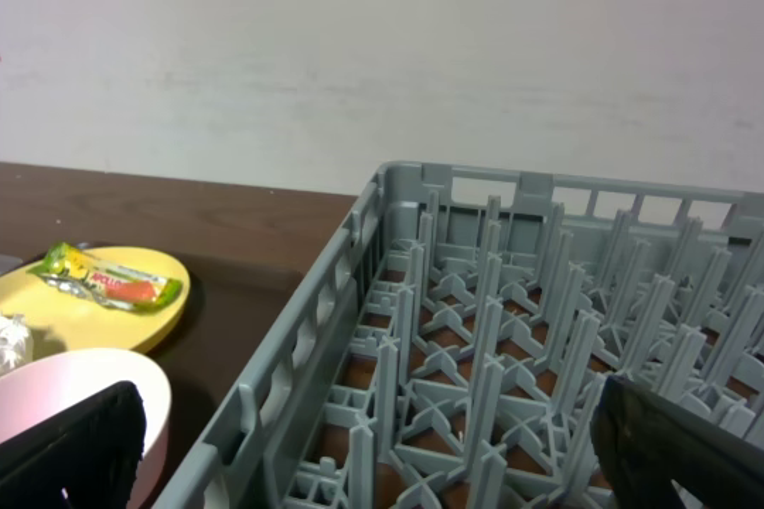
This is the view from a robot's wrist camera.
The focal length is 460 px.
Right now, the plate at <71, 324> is thirty-eight centimetres from the gripper tips.
